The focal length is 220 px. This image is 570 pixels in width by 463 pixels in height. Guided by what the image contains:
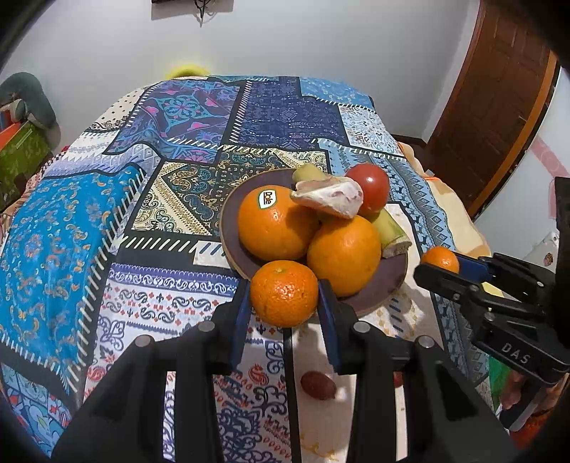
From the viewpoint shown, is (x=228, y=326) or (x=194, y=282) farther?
(x=194, y=282)

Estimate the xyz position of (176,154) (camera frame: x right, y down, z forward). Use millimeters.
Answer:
(-153, -105, 268)

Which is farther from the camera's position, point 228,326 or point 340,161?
point 340,161

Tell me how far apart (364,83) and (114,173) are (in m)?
1.54

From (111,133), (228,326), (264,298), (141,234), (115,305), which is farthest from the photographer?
(111,133)

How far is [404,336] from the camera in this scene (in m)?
0.17

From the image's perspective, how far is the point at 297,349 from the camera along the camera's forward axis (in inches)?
6.00

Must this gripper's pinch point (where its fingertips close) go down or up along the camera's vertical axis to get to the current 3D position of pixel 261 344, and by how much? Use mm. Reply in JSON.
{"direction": "down", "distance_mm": 53}

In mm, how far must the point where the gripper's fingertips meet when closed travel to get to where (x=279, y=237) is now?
37

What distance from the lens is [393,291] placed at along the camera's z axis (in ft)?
0.56

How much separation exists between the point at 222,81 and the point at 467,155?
1.98m

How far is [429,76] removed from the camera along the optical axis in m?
1.18

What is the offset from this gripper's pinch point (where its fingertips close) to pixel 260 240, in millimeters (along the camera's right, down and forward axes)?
(-18, -27, 25)

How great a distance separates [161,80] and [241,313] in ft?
4.17

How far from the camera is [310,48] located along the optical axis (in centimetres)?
92.5

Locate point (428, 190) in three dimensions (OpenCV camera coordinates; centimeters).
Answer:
(23.7, -6.6, 30.5)

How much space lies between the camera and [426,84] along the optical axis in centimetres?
125.3

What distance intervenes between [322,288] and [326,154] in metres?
0.27

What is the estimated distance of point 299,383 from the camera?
0.13 metres

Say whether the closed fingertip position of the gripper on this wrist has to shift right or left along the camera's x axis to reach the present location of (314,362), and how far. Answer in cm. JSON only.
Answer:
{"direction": "right", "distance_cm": 2.2}

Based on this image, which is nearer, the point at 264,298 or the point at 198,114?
the point at 264,298

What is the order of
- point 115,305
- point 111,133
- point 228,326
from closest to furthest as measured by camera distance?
1. point 228,326
2. point 115,305
3. point 111,133

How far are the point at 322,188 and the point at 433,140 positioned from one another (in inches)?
88.47

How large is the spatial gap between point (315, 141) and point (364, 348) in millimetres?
333

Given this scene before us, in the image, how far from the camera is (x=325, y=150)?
33.0cm

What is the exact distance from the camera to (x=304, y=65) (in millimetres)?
1011

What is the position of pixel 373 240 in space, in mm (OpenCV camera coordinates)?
(63, 8, 149)
